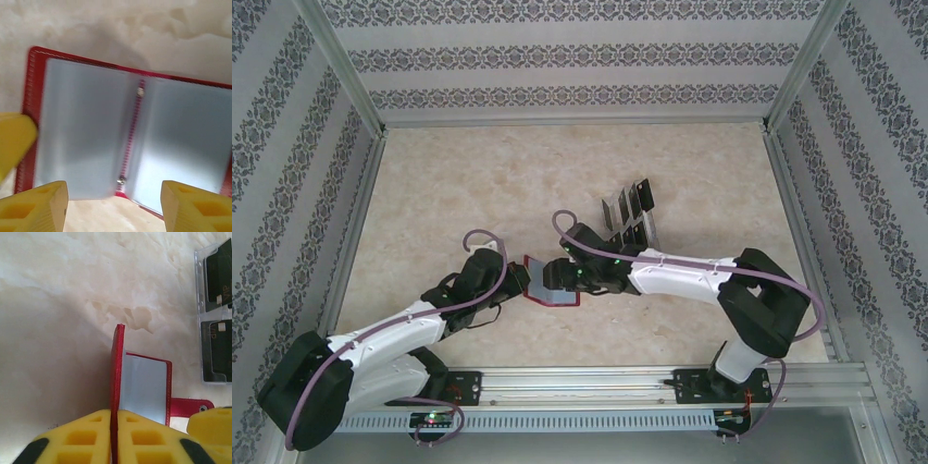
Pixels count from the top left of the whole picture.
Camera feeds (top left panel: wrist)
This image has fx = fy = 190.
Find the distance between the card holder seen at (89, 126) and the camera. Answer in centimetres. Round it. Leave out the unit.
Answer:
13
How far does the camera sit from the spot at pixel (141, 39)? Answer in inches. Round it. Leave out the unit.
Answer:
6
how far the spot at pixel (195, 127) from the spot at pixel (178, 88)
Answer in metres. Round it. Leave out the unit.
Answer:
0.03
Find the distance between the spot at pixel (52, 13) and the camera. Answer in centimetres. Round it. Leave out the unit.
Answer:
19
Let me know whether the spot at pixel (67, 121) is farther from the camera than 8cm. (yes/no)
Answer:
yes
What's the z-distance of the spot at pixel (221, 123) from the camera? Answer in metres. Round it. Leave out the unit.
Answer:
0.11
